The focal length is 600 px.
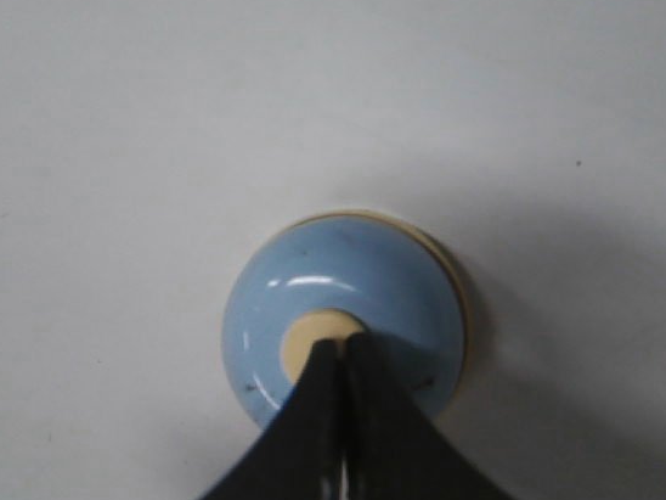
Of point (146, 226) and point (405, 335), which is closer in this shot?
point (405, 335)

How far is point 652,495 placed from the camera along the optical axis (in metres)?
0.162

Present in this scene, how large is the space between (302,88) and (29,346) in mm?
114

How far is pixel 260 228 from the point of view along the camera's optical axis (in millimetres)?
176

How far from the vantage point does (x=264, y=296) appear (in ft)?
0.450

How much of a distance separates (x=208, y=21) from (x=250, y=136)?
0.122ft

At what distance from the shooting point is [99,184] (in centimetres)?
18.3

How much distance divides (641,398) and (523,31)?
10.4cm

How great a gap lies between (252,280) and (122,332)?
0.208 feet

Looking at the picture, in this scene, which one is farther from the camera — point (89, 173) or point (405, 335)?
point (89, 173)

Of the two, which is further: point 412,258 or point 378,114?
point 378,114

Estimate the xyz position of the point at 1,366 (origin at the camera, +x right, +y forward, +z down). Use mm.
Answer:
(-102, 189, 36)

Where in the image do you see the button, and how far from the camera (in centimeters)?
(300, 337), 12.7 centimeters

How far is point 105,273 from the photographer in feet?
0.602

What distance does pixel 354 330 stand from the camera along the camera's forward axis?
0.412 ft

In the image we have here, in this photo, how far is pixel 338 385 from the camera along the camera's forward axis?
96 millimetres

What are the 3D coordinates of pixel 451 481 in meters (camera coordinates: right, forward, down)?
(0.013, 0.070, 0.026)

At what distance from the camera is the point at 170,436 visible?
0.595 feet
